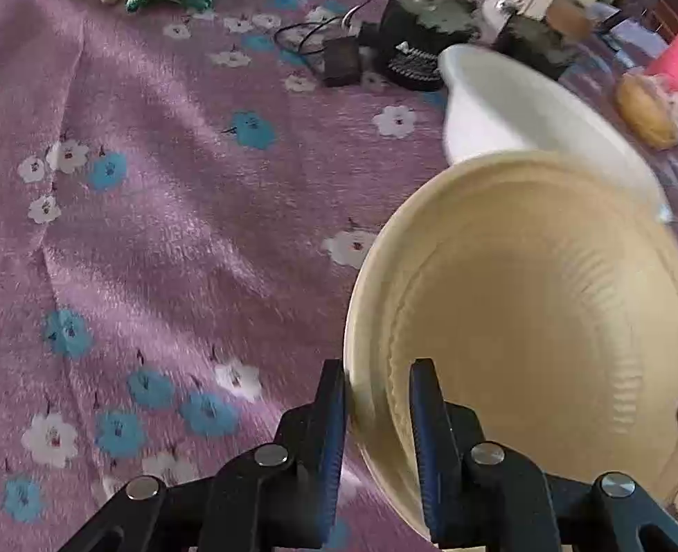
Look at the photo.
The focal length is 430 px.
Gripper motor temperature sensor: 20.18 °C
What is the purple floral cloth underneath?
The purple floral cloth is under the beige bowl and the white bowl.
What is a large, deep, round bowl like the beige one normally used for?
Holding or mixing things
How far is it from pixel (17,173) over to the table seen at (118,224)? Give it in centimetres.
approximately 8.0cm
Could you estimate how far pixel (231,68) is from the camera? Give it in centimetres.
approximately 23.5cm
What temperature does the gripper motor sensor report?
The gripper motor sensor reports 20.18 °C.
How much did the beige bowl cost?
The photo can't show what the beige bowl cost.
